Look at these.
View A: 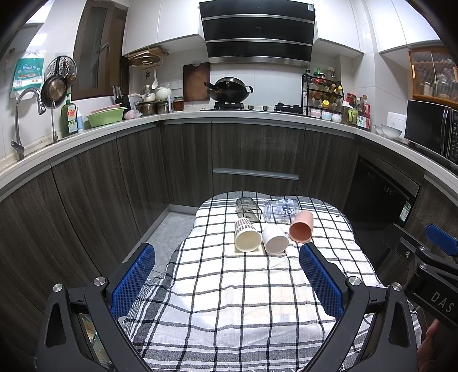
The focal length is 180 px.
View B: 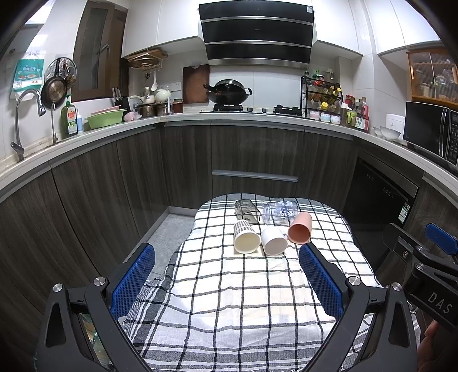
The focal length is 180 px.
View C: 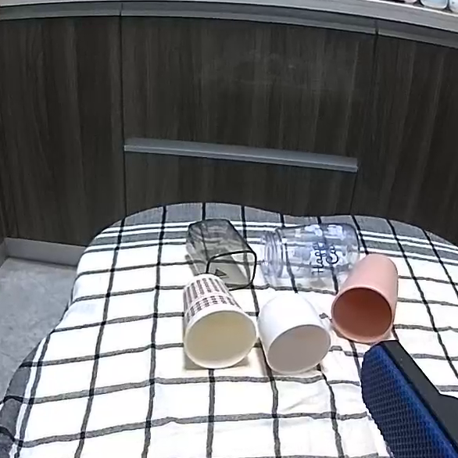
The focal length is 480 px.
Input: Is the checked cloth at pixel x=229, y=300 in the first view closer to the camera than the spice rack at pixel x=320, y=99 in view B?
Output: yes
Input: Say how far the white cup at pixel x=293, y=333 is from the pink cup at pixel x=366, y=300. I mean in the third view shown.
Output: 5.1 inches
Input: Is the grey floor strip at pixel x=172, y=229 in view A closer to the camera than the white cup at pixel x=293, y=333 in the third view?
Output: no
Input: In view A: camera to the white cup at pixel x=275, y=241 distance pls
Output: 17.6 inches
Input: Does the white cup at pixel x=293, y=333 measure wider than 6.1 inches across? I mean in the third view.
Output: no
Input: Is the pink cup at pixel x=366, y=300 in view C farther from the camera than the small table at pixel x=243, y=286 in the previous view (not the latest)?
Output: yes
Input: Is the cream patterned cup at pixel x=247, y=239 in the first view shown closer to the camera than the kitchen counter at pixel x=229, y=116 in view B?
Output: yes
